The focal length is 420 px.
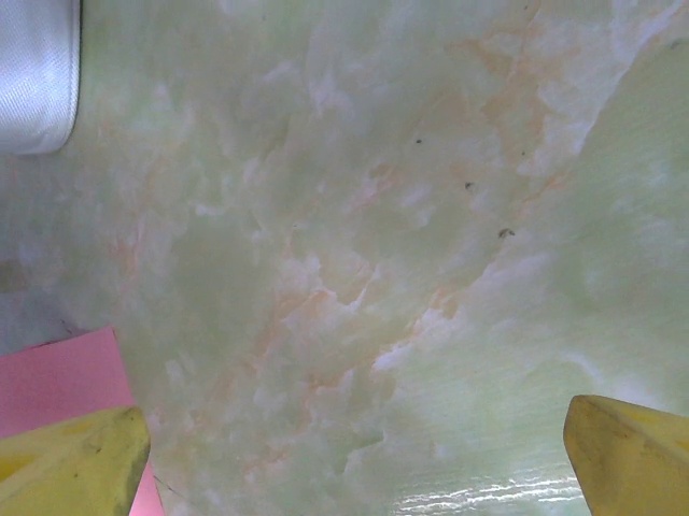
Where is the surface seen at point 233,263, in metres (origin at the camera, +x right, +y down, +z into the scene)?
(-0.052, 0.002, 0.190)

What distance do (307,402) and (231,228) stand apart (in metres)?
0.083

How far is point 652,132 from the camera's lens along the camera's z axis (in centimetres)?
10.9

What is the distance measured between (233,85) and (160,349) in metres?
0.140

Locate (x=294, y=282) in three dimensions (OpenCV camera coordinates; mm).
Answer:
(-22, 10, 173)

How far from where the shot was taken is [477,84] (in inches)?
5.11

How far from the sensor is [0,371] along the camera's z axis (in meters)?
0.216

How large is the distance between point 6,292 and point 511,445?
35.5cm

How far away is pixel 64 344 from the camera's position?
0.234m

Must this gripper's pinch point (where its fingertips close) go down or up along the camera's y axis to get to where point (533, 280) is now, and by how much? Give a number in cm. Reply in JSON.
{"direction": "up", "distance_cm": 3.0}

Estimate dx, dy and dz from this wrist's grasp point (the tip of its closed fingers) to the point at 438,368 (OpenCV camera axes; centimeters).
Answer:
(3.0, 0.2, 5.3)

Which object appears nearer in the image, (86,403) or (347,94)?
(347,94)

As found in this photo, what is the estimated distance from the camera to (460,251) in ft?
0.452

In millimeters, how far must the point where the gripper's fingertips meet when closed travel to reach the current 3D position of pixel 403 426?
69

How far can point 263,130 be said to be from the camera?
17.4cm

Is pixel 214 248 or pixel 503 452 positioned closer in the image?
pixel 503 452

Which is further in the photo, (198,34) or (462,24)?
(198,34)

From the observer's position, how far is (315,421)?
175 mm

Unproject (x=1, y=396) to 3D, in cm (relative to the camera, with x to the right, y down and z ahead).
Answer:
(-17.9, 7.1, 21.4)

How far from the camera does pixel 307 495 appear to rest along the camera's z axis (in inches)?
7.13

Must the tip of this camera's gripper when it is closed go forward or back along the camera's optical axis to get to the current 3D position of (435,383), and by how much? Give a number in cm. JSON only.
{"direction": "forward", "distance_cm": 5.4}

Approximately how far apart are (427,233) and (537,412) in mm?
66

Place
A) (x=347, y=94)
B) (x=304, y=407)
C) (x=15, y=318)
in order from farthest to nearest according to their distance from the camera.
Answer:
(x=15, y=318), (x=304, y=407), (x=347, y=94)

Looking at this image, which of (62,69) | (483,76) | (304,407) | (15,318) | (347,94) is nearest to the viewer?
(483,76)

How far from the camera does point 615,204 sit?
11.5 cm

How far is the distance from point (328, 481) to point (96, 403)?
5.83 inches

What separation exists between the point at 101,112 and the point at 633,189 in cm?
25.0
